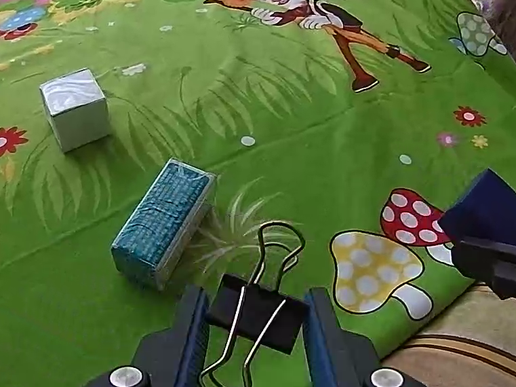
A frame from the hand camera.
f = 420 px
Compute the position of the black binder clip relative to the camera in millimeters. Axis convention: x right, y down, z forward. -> [1, 35, 109]
